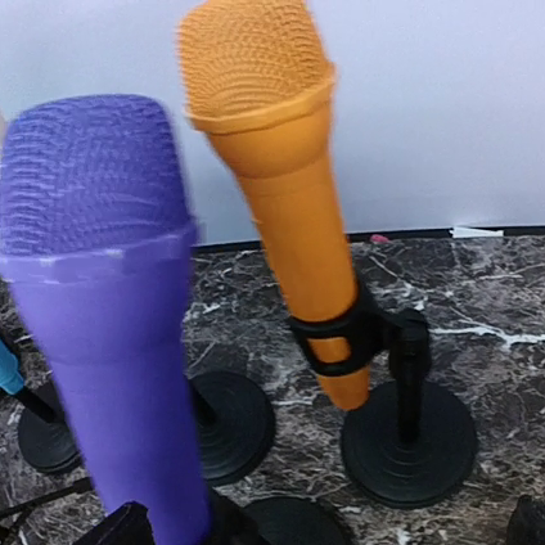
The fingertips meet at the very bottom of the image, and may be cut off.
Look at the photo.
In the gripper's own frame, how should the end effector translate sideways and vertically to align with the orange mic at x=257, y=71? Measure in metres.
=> Left 0.020 metres, up 0.099 metres.
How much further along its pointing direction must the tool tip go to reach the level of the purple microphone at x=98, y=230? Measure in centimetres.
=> About 1.2 centimetres.
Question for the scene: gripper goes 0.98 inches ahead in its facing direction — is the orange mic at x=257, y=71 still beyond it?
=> Yep.
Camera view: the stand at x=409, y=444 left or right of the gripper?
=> Right.
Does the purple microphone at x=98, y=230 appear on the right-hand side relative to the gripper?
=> Nope.
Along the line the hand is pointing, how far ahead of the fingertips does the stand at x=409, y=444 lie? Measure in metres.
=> About 0.190 metres.
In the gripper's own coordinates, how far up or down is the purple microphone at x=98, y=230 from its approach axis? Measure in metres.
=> Up 0.068 metres.
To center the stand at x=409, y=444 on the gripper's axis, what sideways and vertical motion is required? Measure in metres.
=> Right 0.061 metres, down 0.149 metres.
